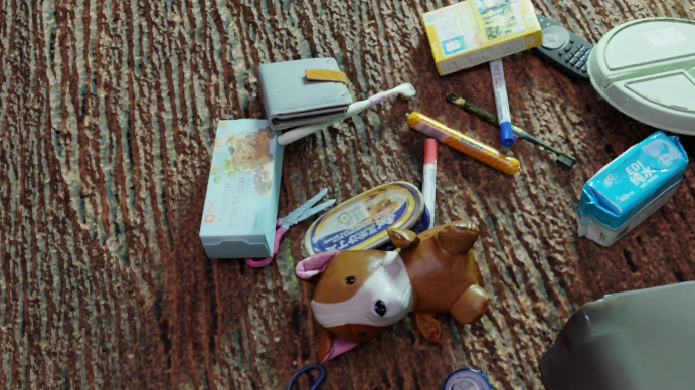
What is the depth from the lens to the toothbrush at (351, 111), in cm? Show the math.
Edge pixels: (277, 140), (414, 87)
Real size across the line of sight ≈ 17.9 cm
Size in pixels = sqrt((414 - 277)^2 + (140 - 87)^2) = 147 px
Focal length ≈ 920 px
Distance = focal length * real size / size in pixels = 920 * 17.9 / 147 = 112.0 cm
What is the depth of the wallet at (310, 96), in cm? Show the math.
Edge pixels: (262, 104), (348, 86)
Real size across the line of sight ≈ 10.7 cm
Size in pixels = sqrt((348 - 262)^2 + (104 - 86)^2) = 88 px
Distance = focal length * real size / size in pixels = 920 * 10.7 / 88 = 111.9 cm
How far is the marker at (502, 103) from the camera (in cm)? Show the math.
Edge pixels: (496, 59), (508, 146)
Real size across the line of sight ≈ 10.9 cm
Size in pixels = sqrt((508 - 496)^2 + (146 - 59)^2) = 88 px
Distance = focal length * real size / size in pixels = 920 * 10.9 / 88 = 114.0 cm
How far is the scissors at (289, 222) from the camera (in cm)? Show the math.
Edge pixels: (246, 264), (327, 191)
Real size across the line of sight ≈ 13.0 cm
Size in pixels = sqrt((327 - 246)^2 + (264 - 191)^2) = 109 px
Distance = focal length * real size / size in pixels = 920 * 13.0 / 109 = 109.7 cm
